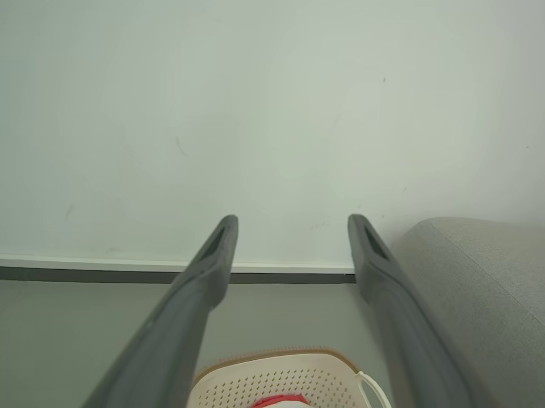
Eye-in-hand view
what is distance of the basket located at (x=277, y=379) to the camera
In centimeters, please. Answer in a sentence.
The distance from the camera to the basket located at (x=277, y=379) is 46.2 centimeters.
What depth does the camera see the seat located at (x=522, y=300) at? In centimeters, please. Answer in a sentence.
From where the picture was taken, the seat located at (x=522, y=300) is about 42.0 centimeters away.
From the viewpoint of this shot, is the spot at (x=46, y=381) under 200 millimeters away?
nope
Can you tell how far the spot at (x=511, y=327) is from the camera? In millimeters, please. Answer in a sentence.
Along the camera's viewing axis, the spot at (x=511, y=327) is 406 millimeters out.
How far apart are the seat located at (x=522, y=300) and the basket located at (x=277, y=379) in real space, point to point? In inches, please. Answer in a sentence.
distance from the seat located at (x=522, y=300) to the basket located at (x=277, y=379) is roughly 17.1 inches
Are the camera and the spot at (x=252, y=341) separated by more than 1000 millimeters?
nope
